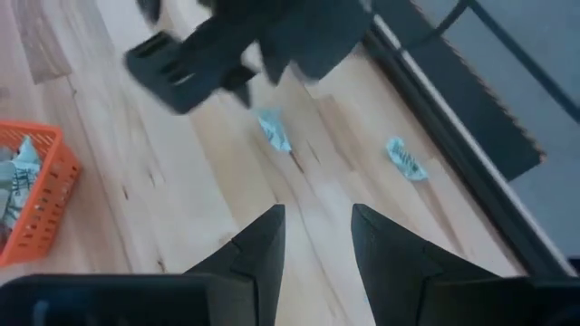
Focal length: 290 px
### Work out whether pixel (x=402, y=244) or pixel (x=189, y=296) is the more distant one.
pixel (x=402, y=244)

### Depth estimate for pixel (x=379, y=312), please. Answer in metres.
0.082

### What's the depth to pixel (x=513, y=53), in metres?
1.326

